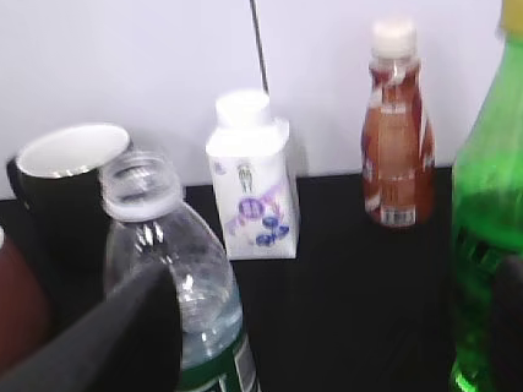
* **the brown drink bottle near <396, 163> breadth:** 1.9 inches.
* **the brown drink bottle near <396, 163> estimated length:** 5.7 inches.
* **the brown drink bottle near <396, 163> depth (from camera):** 16.9 inches.
